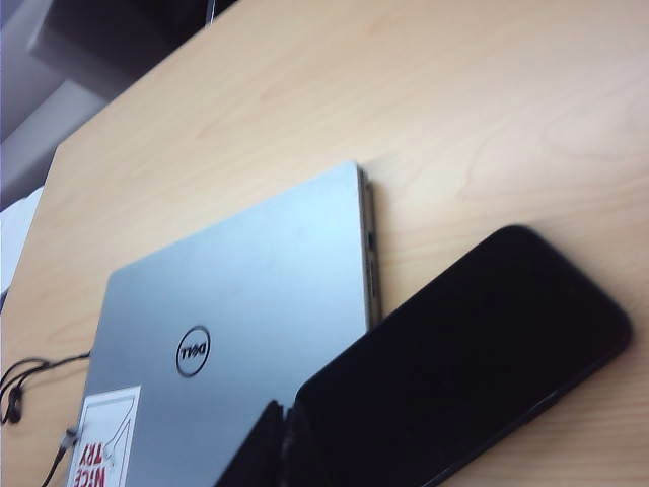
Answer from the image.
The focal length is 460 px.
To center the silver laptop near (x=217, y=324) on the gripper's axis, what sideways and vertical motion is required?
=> 0.08 metres left, 0.16 metres down.
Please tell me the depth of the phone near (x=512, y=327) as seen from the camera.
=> Approximately 0.23 metres.
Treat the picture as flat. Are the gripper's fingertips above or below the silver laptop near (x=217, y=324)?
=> Below.
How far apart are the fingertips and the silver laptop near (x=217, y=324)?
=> Approximately 0.27 metres.
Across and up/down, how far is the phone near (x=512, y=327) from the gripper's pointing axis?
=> 0.10 metres right, 0.07 metres down.
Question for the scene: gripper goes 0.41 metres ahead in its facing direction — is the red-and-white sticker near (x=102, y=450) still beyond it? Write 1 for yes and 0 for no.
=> 0
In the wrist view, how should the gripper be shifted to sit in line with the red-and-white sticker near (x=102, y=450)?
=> 0.18 metres left, 0.27 metres down.
